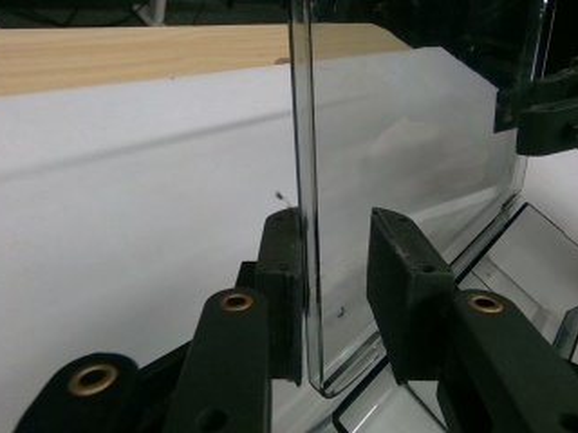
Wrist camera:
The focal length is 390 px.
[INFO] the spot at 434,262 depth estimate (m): 0.08
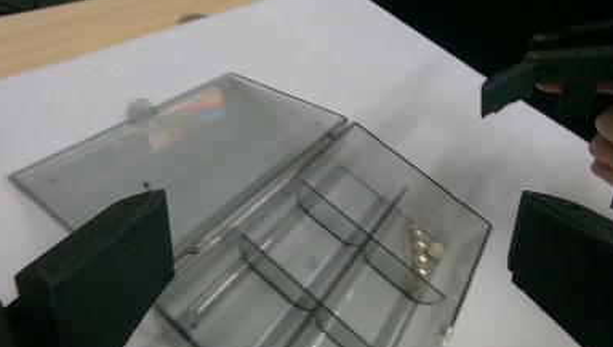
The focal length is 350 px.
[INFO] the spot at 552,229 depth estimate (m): 0.07
